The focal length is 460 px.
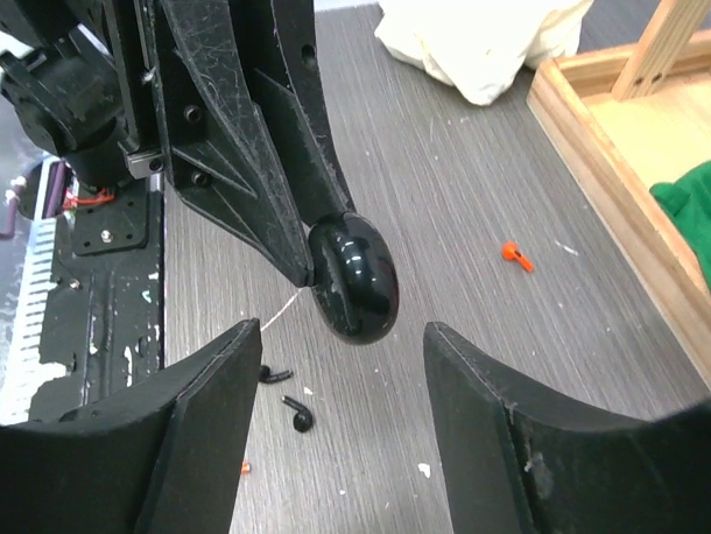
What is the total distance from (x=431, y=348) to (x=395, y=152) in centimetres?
39.0

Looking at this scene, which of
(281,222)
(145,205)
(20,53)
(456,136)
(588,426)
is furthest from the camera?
(456,136)

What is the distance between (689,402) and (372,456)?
0.25m

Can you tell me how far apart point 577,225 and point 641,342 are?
121 millimetres

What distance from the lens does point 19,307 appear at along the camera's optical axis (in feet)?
1.32

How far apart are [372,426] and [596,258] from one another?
256 millimetres

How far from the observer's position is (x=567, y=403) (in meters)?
0.08

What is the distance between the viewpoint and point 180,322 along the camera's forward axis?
1.299 feet

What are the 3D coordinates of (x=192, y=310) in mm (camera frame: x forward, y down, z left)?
(402, 39, 144)

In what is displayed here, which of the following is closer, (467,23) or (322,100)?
(322,100)

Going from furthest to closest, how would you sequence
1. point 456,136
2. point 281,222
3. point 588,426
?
1. point 456,136
2. point 281,222
3. point 588,426

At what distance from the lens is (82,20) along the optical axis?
22.3 cm

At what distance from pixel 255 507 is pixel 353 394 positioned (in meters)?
0.11

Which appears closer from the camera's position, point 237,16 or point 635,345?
point 237,16

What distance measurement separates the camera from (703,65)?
0.52 metres

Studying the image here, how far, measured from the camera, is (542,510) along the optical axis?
0.06 metres

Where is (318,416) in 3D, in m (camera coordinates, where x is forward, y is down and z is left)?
(0.355, 0.117, 0.029)

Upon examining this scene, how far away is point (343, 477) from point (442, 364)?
0.25 metres

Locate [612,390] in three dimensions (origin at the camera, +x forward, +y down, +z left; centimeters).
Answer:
(36.2, 9.8, -20.4)

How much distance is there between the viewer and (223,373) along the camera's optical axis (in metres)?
0.10

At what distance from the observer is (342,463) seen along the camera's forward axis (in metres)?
0.34

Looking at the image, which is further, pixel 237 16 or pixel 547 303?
pixel 547 303

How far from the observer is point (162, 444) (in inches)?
2.83
